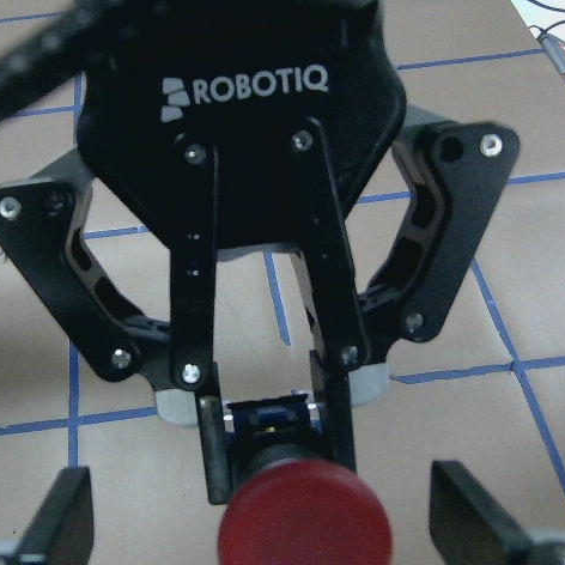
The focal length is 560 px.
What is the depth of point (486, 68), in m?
0.828
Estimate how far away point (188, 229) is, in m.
0.145
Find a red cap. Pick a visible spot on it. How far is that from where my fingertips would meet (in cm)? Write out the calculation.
Where the fingertips would meet: at (257, 478), depth ≈ 16.0 cm
Red cap: at (303, 511), depth ≈ 11.9 cm
Forward = object depth - fingertip depth = 11.9 - 16.0 = -4.1 cm
Right of the fingertips ≈ 0.7 cm
Down from the fingertips ≈ -0.7 cm
Straight-line distance = sqrt(forward^2 + right^2 + down^2) = sqrt((-4.1)^2 + 0.7^2 + (-0.7)^2) = 4.2 cm
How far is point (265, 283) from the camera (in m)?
0.662
